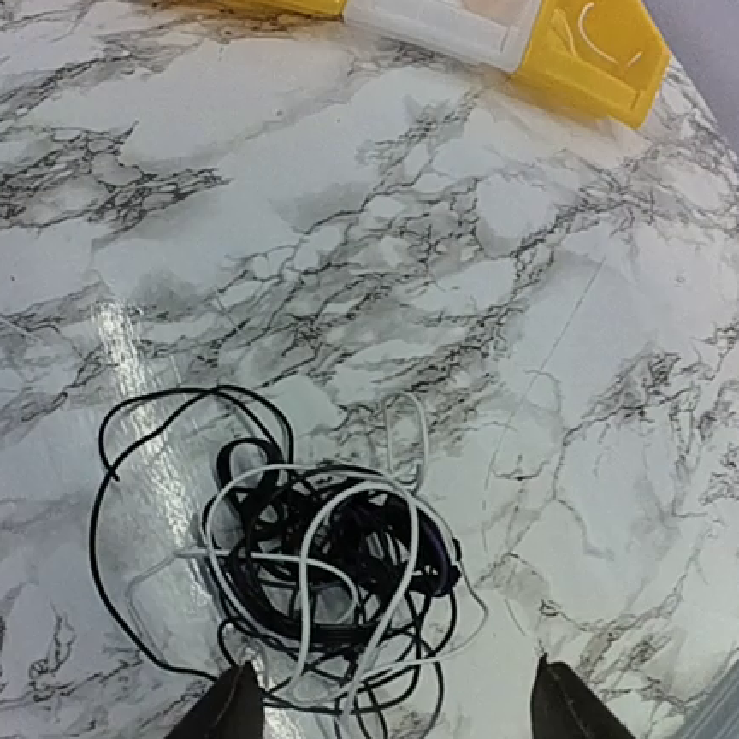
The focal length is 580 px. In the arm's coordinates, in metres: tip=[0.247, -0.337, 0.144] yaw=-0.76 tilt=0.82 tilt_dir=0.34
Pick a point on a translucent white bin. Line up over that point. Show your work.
Translucent white bin: at (471, 16)
Spot straight below the gripper: (253, 622)
Offset right in the picture ≈ 0.098 m
Offset up in the picture ≈ 0.332 m
Picture right, in the arm's axes = (cos(yaw), sin(yaw)) = (cos(-0.76), sin(-0.76)) = (0.725, -0.689)
Picture up, in the arm's axes = (-sin(yaw), cos(yaw)) = (0.689, 0.725)
Move = offset right · picture right + offset up · picture up = 0.098 · (0.725, -0.689) + 0.332 · (0.689, 0.725) = (0.300, 0.173) m
New position = tip + move = (0.247, -0.337) + (0.300, 0.173) = (0.547, -0.164) m
Length of the move = √(0.300² + 0.173²) = 0.346 m
Lined up already (within 0.02 m)? 0.346 ≥ 0.02, so no
